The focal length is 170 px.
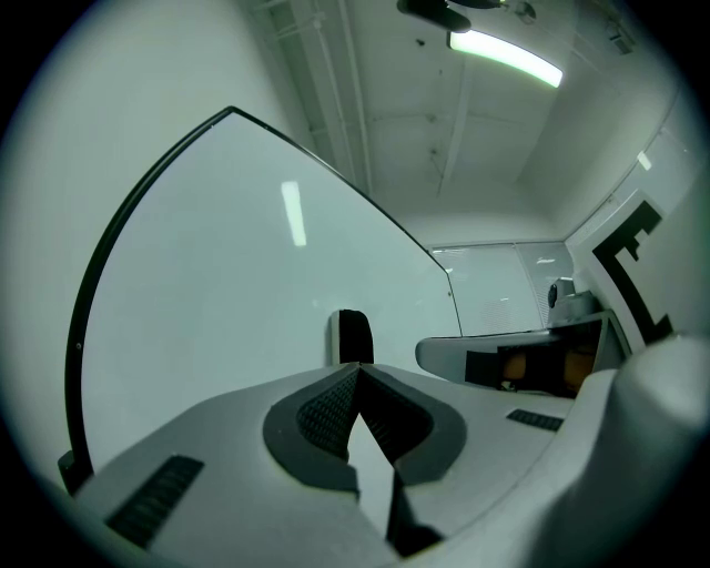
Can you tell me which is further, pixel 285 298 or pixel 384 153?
pixel 384 153

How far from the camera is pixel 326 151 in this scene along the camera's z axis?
5.465ft

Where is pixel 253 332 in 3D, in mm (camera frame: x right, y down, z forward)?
(-111, 54, 162)

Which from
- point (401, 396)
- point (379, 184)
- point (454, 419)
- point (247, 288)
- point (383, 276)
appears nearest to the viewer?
point (454, 419)

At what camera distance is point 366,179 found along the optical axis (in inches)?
81.19

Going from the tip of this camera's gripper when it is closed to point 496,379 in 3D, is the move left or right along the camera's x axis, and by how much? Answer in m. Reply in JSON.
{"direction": "right", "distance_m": 0.067}

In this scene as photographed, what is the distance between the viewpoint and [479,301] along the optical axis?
168.0 centimetres

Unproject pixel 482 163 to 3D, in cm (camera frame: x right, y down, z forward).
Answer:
(188.5, -178.0, 183.6)

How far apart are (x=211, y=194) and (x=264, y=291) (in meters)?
0.145

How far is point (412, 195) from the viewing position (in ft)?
7.285

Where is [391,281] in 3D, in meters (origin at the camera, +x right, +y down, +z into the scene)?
(0.087, -0.003, 0.409)

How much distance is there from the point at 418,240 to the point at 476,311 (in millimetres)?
1093

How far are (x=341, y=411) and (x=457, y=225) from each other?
8.162 ft

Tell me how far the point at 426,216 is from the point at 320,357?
2352 millimetres

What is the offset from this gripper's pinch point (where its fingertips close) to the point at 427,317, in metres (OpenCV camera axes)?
(0.227, 0.064, 0.409)

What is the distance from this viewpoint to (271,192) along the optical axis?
22.9cm

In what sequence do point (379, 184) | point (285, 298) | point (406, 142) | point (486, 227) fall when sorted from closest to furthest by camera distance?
point (285, 298) < point (406, 142) < point (486, 227) < point (379, 184)

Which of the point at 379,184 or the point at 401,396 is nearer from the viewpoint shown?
the point at 401,396

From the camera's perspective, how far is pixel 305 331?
209 mm

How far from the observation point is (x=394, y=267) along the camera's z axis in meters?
0.445

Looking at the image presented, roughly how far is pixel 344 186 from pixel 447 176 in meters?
2.365

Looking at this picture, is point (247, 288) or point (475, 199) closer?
point (247, 288)

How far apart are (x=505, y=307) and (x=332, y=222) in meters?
2.250

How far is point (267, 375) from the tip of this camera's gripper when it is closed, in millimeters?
124

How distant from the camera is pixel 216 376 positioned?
121 mm

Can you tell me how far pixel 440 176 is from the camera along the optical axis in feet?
6.719

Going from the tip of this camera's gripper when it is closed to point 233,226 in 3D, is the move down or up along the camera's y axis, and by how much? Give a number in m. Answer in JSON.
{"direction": "up", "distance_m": 0.122}
